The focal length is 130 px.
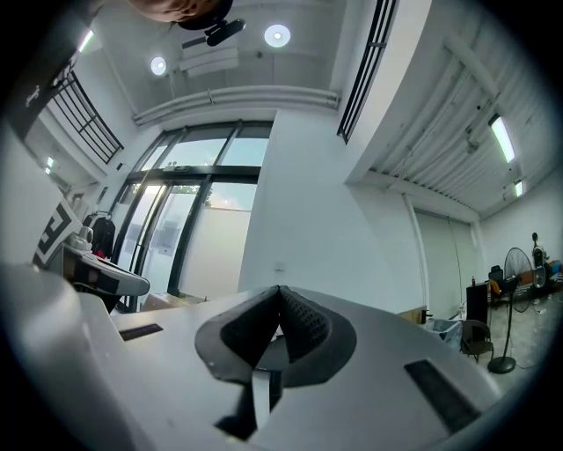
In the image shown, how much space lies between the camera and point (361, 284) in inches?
46.88

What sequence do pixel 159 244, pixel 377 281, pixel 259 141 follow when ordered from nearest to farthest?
pixel 377 281 → pixel 159 244 → pixel 259 141

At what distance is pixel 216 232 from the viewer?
1672 mm

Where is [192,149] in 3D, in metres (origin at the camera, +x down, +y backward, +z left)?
(-1.581, -2.368, 1.920)

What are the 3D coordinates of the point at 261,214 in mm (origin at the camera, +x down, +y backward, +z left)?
(-86, -1480, 213)

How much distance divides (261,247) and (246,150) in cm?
200.0

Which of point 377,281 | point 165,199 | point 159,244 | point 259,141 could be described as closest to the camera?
point 377,281

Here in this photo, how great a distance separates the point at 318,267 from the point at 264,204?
901mm

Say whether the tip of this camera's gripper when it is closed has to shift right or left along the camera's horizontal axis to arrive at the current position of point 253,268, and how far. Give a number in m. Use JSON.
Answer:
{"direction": "left", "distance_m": 0.257}

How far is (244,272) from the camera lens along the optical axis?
123.1 cm

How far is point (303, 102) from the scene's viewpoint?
2.552 meters

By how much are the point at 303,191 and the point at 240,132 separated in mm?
2311

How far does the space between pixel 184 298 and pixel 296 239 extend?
155.9 centimetres

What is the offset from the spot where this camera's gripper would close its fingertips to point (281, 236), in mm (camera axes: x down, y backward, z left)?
(98, -1278, -11)

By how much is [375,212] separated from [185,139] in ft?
13.817

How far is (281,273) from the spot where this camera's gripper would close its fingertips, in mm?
1215

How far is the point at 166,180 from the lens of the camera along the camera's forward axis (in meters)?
1.934

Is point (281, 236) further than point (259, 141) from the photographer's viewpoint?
No

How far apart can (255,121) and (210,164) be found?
171.8 cm

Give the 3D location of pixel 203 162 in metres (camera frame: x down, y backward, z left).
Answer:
(-1.117, -2.173, 1.443)

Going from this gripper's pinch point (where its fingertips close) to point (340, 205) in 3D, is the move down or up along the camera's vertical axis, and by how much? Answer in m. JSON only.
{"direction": "up", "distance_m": 0.256}

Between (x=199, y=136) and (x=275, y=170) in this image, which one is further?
(x=199, y=136)

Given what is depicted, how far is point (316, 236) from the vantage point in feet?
4.559

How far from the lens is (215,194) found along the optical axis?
1.924 metres

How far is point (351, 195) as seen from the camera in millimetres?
1626

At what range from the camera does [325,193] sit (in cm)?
161.6

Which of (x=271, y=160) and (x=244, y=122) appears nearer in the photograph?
(x=271, y=160)
